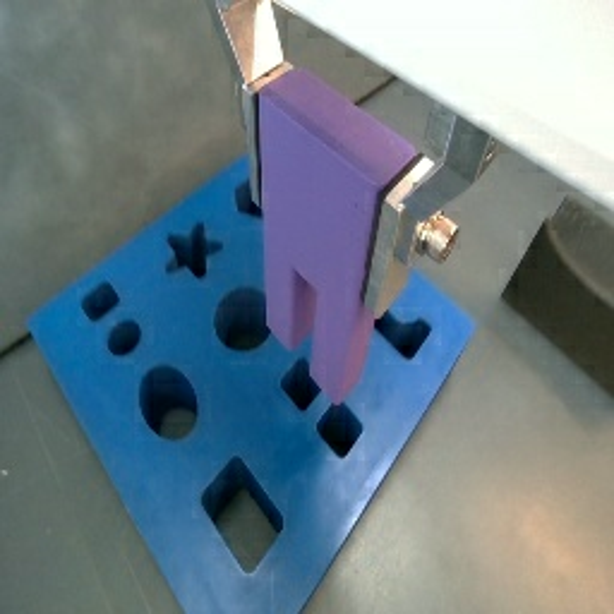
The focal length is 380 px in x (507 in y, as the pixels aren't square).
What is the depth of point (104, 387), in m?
0.239
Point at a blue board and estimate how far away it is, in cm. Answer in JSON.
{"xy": [169, 332], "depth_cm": 26.0}
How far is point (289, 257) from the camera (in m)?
0.160
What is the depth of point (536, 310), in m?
0.328
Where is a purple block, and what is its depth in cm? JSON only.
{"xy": [327, 164], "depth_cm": 12.0}
